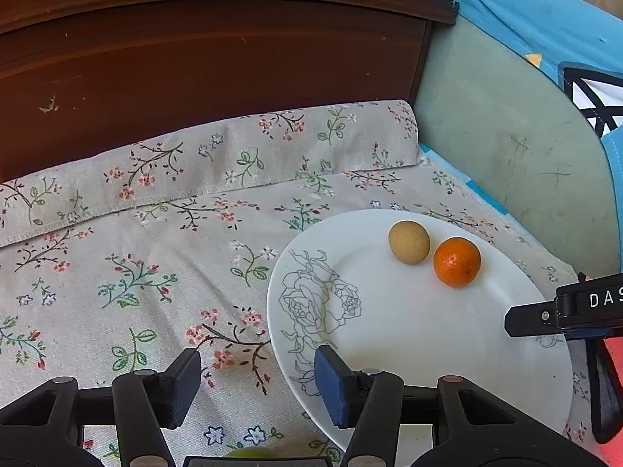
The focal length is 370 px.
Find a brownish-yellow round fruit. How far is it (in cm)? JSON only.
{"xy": [409, 242], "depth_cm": 22.8}
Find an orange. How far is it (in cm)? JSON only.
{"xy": [457, 258], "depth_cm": 21.0}
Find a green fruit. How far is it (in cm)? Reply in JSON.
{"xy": [251, 449], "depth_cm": 14.9}
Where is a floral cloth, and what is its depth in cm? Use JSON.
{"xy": [90, 269], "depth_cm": 21.8}
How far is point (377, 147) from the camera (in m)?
0.333
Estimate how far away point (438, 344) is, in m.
0.191
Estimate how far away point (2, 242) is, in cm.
22.1
